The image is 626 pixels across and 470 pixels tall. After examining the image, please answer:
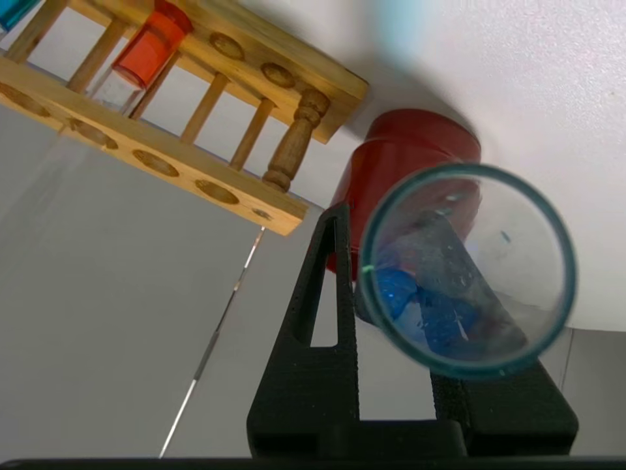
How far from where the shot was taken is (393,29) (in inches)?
7.20

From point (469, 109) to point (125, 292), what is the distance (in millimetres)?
314

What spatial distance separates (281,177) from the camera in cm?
20.9

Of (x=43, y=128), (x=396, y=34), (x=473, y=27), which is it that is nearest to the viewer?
(x=473, y=27)

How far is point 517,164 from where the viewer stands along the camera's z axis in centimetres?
23.6

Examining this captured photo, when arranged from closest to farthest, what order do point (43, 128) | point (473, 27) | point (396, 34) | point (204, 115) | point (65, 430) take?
point (473, 27) < point (396, 34) < point (204, 115) < point (65, 430) < point (43, 128)

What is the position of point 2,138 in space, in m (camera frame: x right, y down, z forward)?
(-0.254, -0.080, 0.365)

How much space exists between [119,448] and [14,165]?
248 millimetres

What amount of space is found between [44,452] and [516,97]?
0.41 m

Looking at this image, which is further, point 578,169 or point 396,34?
point 578,169

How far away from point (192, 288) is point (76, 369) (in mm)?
108

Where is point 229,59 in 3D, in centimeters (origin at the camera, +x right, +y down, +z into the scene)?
(-4.5, -9.5, 23.1)

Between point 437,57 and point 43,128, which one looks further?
point 43,128

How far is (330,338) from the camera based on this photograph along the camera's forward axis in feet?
1.38

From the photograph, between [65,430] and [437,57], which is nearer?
[437,57]

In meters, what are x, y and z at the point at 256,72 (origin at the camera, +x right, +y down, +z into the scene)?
(-0.030, -0.088, 0.231)

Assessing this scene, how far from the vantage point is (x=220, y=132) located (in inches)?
14.16

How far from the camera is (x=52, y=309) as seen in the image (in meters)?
0.36

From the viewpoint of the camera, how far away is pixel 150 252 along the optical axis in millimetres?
386

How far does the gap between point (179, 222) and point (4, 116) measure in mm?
162

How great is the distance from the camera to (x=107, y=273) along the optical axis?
14.70 inches

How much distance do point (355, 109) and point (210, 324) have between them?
0.792ft

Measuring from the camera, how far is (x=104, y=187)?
38.2 centimetres
